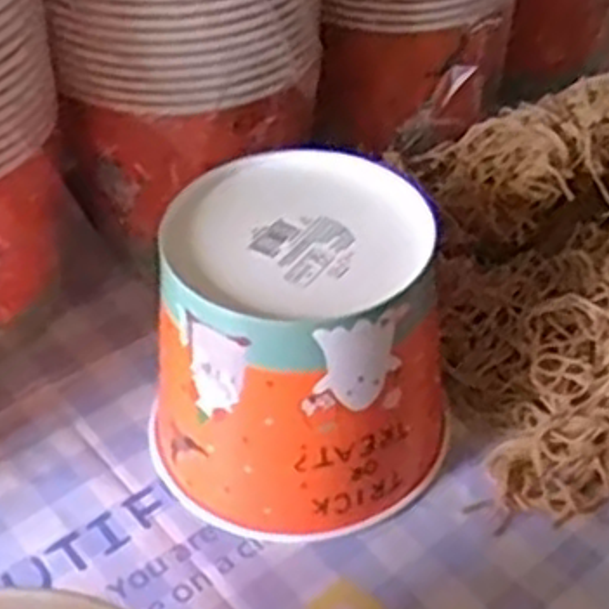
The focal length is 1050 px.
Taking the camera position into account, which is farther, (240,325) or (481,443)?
(481,443)

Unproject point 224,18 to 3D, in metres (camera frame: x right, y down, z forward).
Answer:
(-0.042, -0.150, 0.548)

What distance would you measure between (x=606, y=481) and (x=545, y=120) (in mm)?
252

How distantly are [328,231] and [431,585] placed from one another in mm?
179

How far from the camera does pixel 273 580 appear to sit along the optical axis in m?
0.52

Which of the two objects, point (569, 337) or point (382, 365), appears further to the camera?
point (569, 337)

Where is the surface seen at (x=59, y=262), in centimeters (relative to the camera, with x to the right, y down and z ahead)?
(-14.7, -2.6, 64.7)

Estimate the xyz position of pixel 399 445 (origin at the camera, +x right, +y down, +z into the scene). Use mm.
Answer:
(48, 70, 528)

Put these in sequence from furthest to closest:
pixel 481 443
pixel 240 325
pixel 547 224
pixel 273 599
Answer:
pixel 547 224 → pixel 481 443 → pixel 273 599 → pixel 240 325

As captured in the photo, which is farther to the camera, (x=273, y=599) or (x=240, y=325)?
(x=273, y=599)

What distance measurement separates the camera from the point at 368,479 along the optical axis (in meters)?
0.53

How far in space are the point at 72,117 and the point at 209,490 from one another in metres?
0.23

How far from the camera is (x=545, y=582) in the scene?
0.51 m

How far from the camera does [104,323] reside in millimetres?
666

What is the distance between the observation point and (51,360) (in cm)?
63.4

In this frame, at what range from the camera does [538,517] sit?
1.772 feet

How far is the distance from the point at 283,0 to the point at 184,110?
0.08 m

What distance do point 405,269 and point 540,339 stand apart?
0.14 meters

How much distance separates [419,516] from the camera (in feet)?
1.79

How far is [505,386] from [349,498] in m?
0.12

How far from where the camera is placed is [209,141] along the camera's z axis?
1.951ft

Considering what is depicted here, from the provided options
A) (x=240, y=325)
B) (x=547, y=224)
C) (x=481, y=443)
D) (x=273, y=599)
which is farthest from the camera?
(x=547, y=224)

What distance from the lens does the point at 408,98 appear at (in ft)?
2.31
